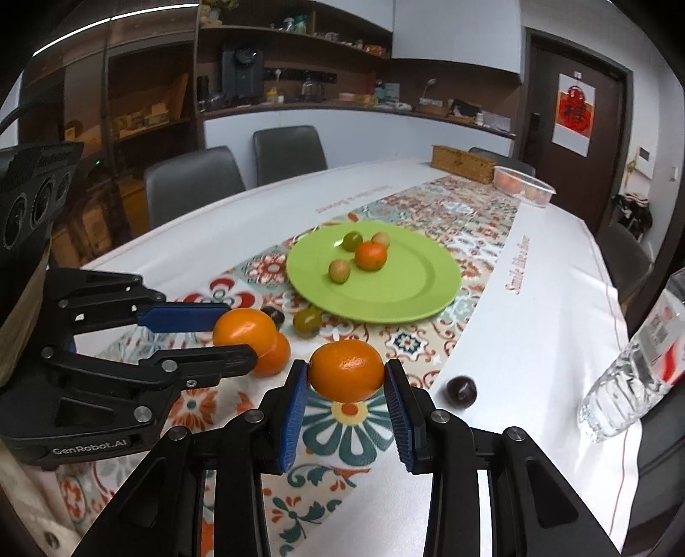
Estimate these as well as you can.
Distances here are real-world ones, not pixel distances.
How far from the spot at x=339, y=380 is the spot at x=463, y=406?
It comes to 0.135 m.
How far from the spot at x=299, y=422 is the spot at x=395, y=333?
It comes to 0.181 m.
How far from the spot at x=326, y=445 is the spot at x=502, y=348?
It comes to 0.205 m.
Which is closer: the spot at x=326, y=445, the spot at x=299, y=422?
The spot at x=299, y=422 is closest.
